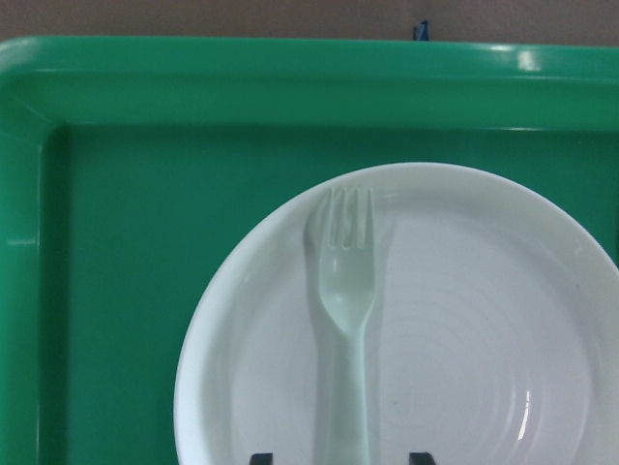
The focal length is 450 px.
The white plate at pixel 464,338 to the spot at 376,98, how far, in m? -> 0.103 m
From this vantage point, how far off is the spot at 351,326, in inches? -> 7.1 in
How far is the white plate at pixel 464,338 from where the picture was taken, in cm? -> 18.5 cm
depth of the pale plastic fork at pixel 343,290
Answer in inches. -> 7.1 in
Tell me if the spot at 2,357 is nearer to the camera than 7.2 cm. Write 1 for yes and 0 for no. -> 0
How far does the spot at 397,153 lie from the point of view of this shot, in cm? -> 19.3 cm
